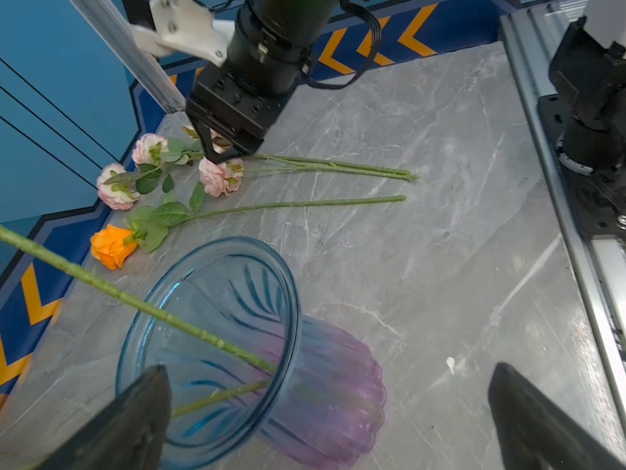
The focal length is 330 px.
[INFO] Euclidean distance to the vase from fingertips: 121 millimeters.
